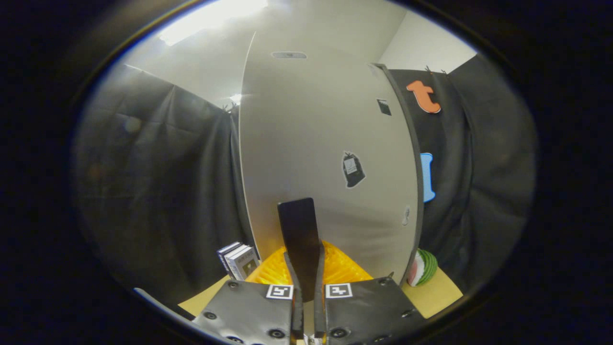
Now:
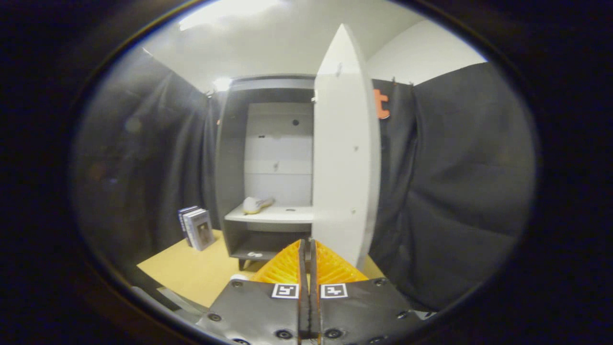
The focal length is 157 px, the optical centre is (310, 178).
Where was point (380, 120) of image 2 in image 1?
[429, 114]
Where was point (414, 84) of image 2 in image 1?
[447, 72]
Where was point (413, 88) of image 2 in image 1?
[448, 77]
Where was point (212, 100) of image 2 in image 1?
[233, 116]
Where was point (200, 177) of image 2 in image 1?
[238, 205]
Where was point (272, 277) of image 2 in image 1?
on the gripper
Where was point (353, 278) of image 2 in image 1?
on the gripper
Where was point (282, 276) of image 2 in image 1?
on the gripper
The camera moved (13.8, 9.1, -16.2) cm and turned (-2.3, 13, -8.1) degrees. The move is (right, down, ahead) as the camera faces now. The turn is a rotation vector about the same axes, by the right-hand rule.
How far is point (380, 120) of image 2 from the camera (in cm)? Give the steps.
In image 1: (429, 114)
Lens distortion: too large to triangulate
Depth ≈ 98.2 cm
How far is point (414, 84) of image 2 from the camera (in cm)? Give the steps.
In image 1: (447, 72)
Lens distortion: too large to triangulate
Depth ≈ 86.3 cm
